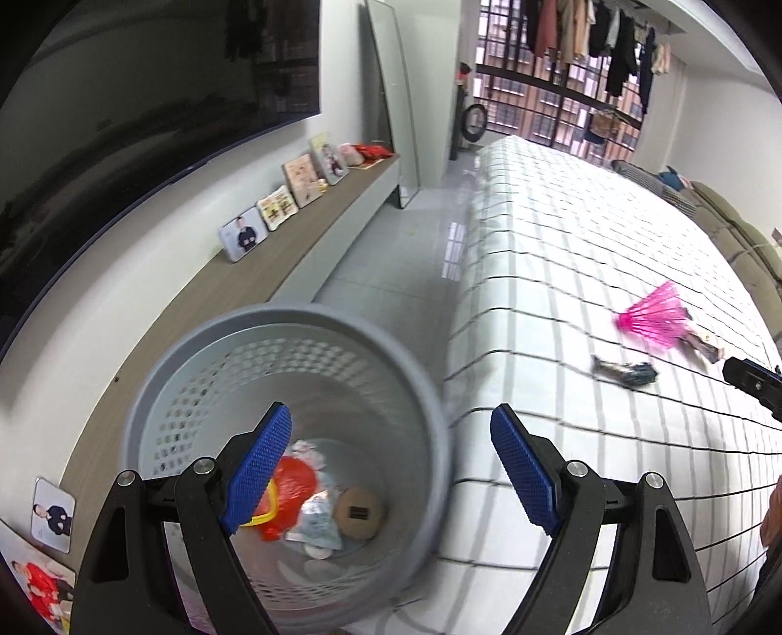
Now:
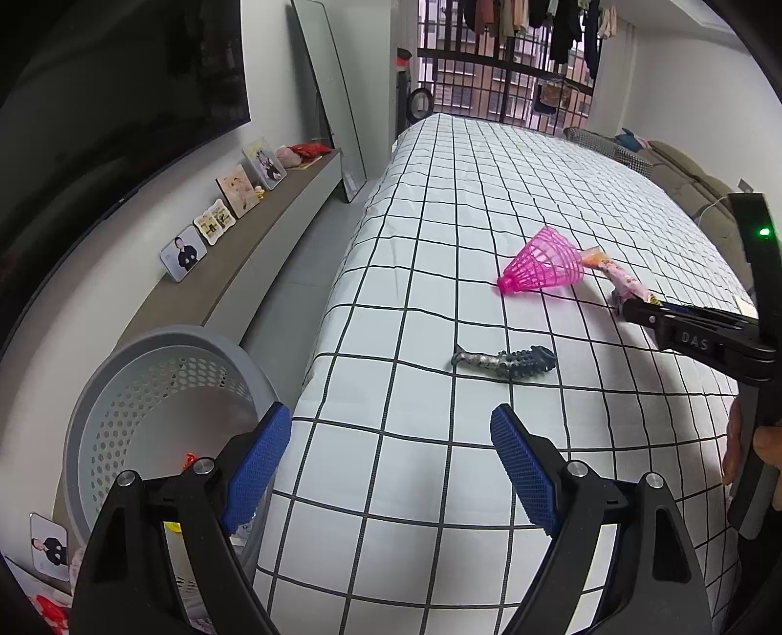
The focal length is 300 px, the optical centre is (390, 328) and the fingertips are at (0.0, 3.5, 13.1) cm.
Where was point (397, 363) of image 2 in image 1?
[559, 364]
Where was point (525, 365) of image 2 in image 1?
[644, 376]
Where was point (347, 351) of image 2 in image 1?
[519, 350]
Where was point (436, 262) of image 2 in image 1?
[563, 281]
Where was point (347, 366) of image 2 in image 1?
[523, 363]
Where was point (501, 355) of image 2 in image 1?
[627, 366]
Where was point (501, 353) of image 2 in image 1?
[626, 364]
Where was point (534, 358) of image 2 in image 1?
[647, 371]
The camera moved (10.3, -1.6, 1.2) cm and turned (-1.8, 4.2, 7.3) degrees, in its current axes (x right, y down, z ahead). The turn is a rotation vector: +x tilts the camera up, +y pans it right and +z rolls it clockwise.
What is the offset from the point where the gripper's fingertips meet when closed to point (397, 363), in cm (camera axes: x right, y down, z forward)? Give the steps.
Same point in image 1: (559, 364)
Lens distortion: too large to triangulate
Depth ≈ 18.5 cm
Right of the camera = (x - centre x) × depth / focal length = (397 - 390) × 18.5 / 300 = 0.4 cm
Down from the camera = (y - centre y) × depth / focal length = (363 - 328) × 18.5 / 300 = 2.2 cm
From the fingertips = (right, down, depth) - fingertips = (0.4, 2.2, 18.5) - (0.0, 3.5, 13.1) = (0.4, -1.3, 5.4) cm
Between the fingers? no
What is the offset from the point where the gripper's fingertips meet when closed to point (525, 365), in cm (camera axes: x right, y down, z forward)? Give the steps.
Same point in image 1: (644, 376)
Lens distortion: too large to triangulate
Depth ≈ 17.3 cm
Right of the camera ≈ 8.4 cm
Down from the camera ≈ 2.3 cm
From the fingertips = (right, down, depth) - fingertips = (8.4, 2.3, 17.3) - (0.0, 3.5, 13.1) = (8.4, -1.2, 4.2) cm
Between the fingers? no
